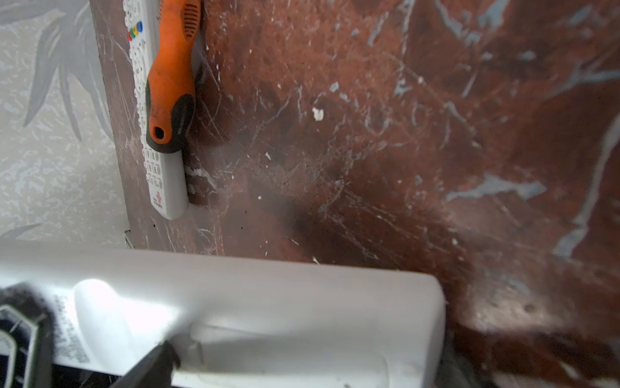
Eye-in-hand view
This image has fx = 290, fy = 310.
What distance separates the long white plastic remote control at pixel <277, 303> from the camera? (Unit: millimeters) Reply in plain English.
84 mm or so.
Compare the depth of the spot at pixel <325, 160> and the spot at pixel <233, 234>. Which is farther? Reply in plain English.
The more distant is the spot at pixel <233, 234>.
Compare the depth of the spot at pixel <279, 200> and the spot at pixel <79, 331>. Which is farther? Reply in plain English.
the spot at pixel <279, 200>
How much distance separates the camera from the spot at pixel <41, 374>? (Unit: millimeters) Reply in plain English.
104 mm.
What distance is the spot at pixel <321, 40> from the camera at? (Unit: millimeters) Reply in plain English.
That's 108 mm.
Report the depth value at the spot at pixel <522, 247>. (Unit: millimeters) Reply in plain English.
74 mm from the camera.
